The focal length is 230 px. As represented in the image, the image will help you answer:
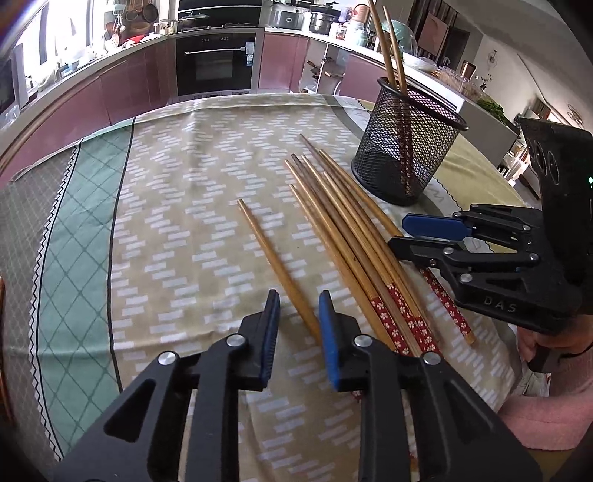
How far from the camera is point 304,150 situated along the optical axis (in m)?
0.225

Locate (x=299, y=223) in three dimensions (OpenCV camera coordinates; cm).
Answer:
(0.2, -1.3, 16.7)

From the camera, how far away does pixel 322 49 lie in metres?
1.305

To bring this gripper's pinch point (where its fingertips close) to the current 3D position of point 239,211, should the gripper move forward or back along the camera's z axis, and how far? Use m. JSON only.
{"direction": "forward", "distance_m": 0.033}

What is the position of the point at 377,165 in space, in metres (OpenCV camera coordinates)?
(0.071, -0.067, 0.188)

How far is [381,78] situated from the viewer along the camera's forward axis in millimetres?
155

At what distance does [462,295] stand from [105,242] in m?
0.235

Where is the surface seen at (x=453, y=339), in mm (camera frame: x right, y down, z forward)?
(116, 74, 129)

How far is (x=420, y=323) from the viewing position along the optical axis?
12.7 cm

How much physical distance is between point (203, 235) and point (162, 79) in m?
2.253

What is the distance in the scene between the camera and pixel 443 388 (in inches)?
1.92

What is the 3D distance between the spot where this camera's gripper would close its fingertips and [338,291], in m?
0.028

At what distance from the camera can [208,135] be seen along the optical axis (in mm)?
215

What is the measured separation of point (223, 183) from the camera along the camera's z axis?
0.178 meters

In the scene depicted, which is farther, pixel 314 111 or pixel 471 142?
pixel 471 142

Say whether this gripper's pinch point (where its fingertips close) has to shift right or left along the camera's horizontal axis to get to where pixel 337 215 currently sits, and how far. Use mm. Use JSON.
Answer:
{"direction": "right", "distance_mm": 31}

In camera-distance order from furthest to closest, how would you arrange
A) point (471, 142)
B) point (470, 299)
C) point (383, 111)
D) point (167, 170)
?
1. point (471, 142)
2. point (167, 170)
3. point (383, 111)
4. point (470, 299)

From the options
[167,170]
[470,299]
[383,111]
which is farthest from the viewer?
[167,170]

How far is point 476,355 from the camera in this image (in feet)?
0.395

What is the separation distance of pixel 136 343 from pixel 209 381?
3.08 inches

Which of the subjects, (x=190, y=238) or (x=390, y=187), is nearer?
(x=190, y=238)

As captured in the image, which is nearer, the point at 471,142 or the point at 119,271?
the point at 119,271

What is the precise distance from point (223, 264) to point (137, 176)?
0.427 feet

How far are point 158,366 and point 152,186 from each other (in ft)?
0.520

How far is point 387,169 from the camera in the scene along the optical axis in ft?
0.600

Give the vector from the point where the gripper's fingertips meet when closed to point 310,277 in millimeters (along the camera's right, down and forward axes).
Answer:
(9, -11, 13)

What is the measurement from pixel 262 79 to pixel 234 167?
2.346 meters
